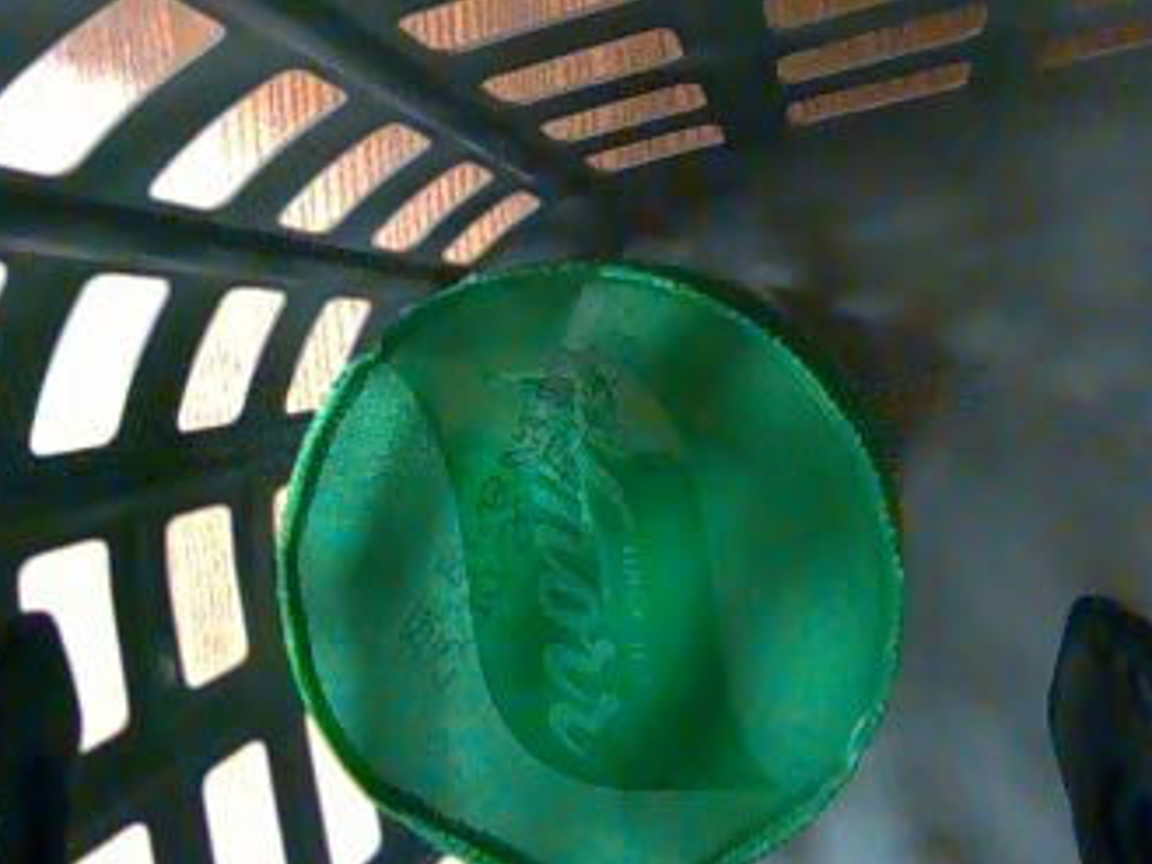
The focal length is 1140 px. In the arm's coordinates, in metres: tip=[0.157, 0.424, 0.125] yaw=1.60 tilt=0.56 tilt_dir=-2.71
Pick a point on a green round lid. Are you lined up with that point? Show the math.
Green round lid: pixel (593, 557)
Spot straight below the gripper: (612, 607)
Gap right in the picture ≈ -0.003 m
Gap up in the picture ≈ 0.005 m
Picture right, in the arm's axes = (cos(yaw), sin(yaw)) = (cos(1.60), sin(1.60)) = (-0.029, 1.000)
Picture up, in the arm's axes = (-sin(yaw), cos(yaw)) = (-1.000, -0.029)
Move = gap right × picture right + gap up × picture up = -0.003 × (-0.029, 1.000) + 0.005 × (-1.000, -0.029) = (-0.005, -0.003) m
Target = tip + move = (0.157, 0.424) + (-0.005, -0.003) = (0.152, 0.421) m
Length of the move = √((-0.005)² + (-0.003)²) = 0.006 m
Lined up (within 0.02 m)? 0.006 < 0.02, so yes
